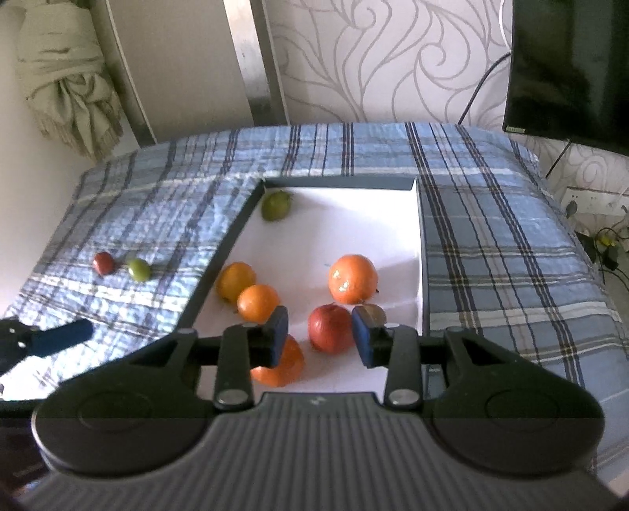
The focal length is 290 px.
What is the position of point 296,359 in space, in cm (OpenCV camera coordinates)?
(-1.5, 7.6, 17.9)

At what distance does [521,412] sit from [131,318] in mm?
323

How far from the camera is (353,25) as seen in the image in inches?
17.16

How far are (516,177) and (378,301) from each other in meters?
0.274

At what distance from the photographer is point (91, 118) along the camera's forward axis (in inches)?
18.68

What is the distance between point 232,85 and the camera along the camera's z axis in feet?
1.666

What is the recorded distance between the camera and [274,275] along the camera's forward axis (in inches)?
10.51

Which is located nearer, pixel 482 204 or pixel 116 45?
pixel 482 204

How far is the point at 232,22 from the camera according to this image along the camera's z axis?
0.401 m

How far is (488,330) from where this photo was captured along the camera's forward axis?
194 millimetres

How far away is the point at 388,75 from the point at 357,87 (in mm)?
69

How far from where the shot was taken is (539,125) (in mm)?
421

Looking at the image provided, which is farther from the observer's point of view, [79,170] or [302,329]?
[79,170]

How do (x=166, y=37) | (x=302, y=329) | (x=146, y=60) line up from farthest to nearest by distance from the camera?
1. (x=146, y=60)
2. (x=166, y=37)
3. (x=302, y=329)

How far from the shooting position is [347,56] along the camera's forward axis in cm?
48.4

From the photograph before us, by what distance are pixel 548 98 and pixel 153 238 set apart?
70.8 centimetres

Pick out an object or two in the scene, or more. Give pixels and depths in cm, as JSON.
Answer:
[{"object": "white tray", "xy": [338, 183], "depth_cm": 30.6}, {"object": "red apple", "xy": [330, 328], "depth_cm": 18.5}]

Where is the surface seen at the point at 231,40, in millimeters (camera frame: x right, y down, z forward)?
(-164, -379, 436)
